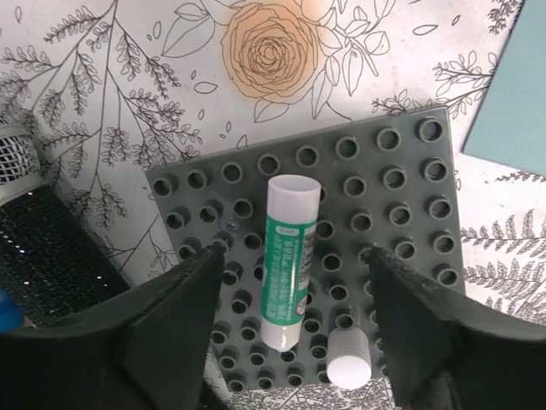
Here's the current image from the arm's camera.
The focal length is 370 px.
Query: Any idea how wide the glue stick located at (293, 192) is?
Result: 1.7 cm
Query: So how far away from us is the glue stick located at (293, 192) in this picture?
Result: 12.4 cm
